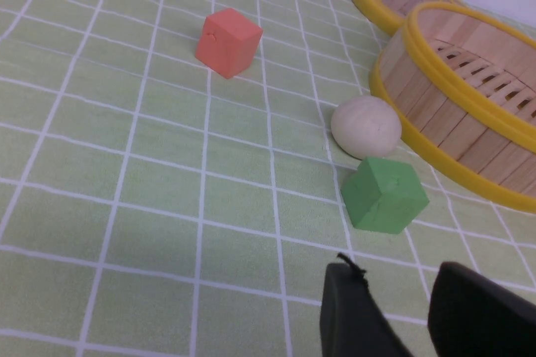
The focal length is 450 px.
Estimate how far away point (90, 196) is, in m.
0.242
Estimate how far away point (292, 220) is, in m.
0.281
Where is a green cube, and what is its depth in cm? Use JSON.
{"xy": [385, 199], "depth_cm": 27.6}
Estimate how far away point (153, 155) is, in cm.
27.7
